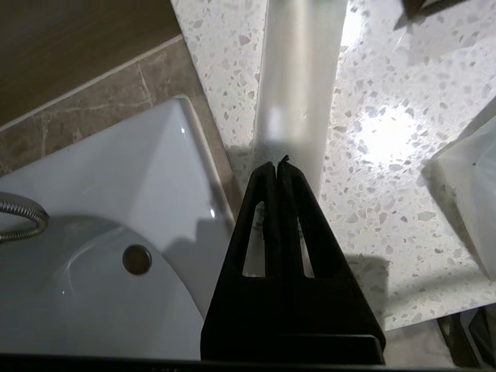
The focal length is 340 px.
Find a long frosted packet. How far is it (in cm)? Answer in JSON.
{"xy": [297, 77], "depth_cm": 14.2}
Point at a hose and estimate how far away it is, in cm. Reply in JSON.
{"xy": [40, 219], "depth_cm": 48.4}
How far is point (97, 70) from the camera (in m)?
0.463
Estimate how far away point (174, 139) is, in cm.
44.6
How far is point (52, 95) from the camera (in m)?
0.477
